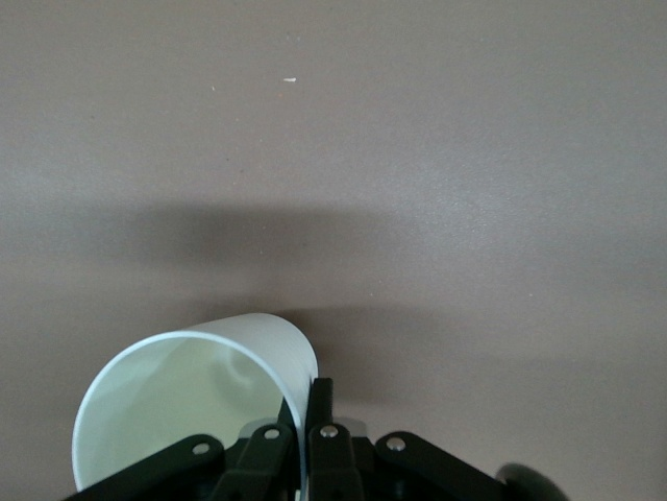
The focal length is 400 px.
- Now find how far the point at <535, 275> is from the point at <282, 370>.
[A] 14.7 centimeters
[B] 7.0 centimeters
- A
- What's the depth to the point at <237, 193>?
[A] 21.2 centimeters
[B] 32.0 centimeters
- A
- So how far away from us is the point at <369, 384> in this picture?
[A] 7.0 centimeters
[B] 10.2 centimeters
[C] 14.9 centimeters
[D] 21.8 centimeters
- D
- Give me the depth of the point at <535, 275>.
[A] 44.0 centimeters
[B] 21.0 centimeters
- B
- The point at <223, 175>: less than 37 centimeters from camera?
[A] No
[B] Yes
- B
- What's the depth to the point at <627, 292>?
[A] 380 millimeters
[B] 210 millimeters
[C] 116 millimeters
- B
